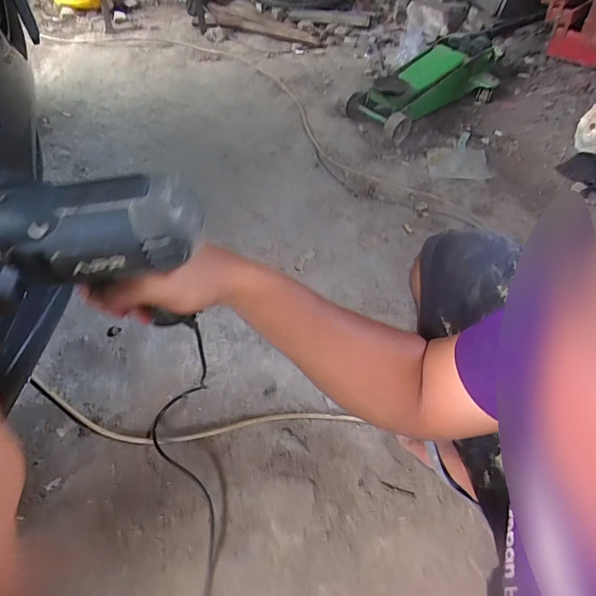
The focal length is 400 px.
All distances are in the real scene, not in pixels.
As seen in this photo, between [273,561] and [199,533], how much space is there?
11.9 centimetres

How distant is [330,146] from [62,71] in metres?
1.032

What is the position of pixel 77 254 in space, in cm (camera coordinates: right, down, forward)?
(-14.3, -2.8, 26.0)

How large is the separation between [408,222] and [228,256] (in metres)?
0.814

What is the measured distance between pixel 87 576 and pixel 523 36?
6.632ft

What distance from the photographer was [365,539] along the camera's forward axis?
624mm

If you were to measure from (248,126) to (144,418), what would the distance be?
964 mm

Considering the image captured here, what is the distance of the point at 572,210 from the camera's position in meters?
1.103

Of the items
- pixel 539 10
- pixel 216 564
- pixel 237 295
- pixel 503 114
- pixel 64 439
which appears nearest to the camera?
pixel 237 295

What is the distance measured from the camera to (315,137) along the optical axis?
1235mm

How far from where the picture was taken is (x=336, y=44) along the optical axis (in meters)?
1.741

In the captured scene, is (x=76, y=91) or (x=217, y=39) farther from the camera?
(x=217, y=39)

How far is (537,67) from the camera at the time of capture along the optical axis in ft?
4.772

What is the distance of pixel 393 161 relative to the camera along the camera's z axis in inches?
48.49

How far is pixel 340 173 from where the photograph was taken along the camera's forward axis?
1.170 meters

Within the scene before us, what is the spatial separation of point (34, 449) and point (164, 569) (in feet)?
0.971

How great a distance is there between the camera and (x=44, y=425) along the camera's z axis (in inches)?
27.36

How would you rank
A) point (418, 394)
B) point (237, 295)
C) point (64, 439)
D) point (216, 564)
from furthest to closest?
point (64, 439)
point (216, 564)
point (418, 394)
point (237, 295)

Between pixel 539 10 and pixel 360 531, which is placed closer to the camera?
pixel 360 531

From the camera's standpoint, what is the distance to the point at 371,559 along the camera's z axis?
615 mm

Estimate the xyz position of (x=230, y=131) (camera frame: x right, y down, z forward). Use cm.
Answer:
(-20.3, -50.2, 120.7)

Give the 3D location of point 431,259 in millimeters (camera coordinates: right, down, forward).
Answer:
(145, -42, 434)
